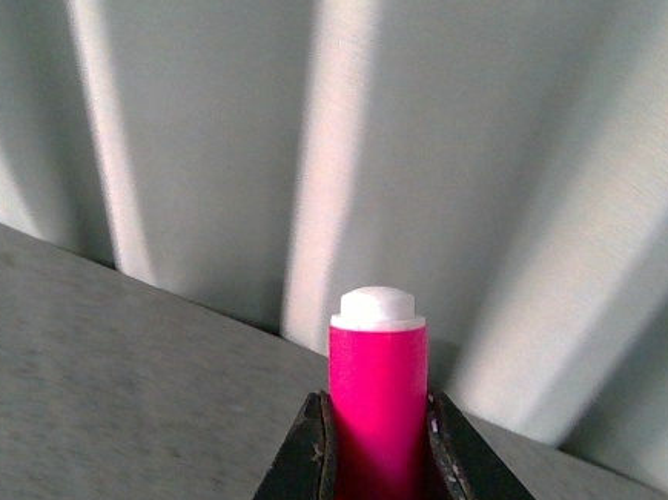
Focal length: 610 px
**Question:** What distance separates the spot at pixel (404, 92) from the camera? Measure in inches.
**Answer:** 10.5 inches.

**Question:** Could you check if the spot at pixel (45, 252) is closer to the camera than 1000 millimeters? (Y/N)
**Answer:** Y.

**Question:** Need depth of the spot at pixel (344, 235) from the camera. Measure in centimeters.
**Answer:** 34.1 centimeters.

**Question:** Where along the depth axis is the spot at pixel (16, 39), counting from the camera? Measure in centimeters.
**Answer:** 34.0 centimeters.

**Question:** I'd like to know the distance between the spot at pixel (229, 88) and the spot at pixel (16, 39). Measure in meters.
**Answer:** 0.131 meters.

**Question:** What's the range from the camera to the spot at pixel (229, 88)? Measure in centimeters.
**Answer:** 31.9 centimeters.

